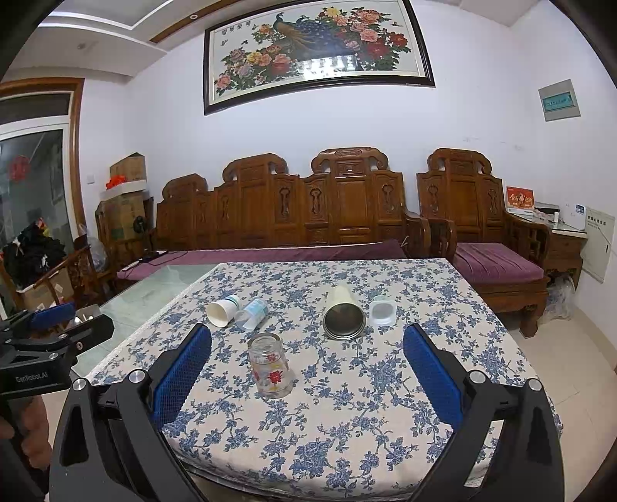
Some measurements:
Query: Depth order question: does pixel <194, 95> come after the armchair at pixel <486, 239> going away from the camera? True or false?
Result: true
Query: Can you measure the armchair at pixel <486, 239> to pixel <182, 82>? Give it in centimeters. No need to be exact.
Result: 285 cm
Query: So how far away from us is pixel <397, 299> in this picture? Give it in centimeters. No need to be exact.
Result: 63 cm
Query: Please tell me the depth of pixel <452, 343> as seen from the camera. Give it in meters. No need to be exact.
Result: 0.42 m
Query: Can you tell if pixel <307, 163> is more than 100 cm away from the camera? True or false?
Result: true
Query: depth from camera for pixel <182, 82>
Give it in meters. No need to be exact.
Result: 1.51 m
